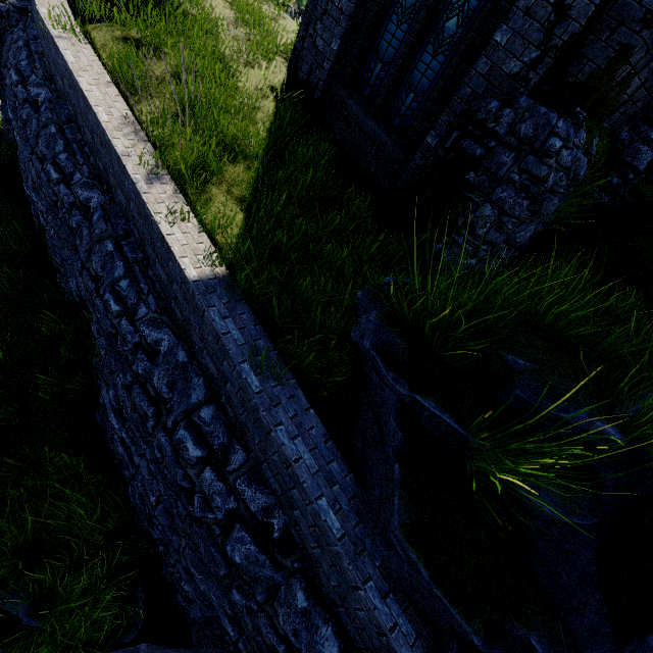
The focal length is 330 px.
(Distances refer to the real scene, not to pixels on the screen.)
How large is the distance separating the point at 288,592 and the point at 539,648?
2204 millimetres

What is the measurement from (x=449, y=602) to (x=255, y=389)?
7.42 ft

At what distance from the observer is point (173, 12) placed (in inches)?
280

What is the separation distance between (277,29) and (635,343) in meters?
12.0

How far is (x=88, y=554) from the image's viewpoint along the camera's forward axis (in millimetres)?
4922

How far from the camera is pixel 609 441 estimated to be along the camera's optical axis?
8.15 feet

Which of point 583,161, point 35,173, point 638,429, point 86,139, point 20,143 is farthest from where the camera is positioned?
point 20,143

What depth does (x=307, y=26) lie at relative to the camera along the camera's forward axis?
23.2 ft

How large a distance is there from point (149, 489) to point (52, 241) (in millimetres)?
5126

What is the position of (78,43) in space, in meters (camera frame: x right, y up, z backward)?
(-4.12, 4.70, -5.42)

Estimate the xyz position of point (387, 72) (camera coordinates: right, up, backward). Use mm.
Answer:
(1153, 4817, -6203)

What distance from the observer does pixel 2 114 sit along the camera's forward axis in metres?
8.70

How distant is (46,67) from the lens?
20.6 feet

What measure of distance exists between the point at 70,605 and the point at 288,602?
9.96ft

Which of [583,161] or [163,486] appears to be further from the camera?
[583,161]

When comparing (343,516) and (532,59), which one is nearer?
(343,516)

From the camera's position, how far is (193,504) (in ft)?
12.9

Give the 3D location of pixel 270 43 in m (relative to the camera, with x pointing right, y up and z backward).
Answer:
(-1.49, 7.61, -8.77)

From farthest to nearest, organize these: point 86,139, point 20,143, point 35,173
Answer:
point 20,143 > point 35,173 > point 86,139

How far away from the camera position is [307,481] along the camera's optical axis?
9.88 ft

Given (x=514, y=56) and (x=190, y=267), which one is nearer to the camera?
(x=190, y=267)

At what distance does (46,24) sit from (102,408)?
254 inches

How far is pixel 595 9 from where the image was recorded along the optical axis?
384 cm
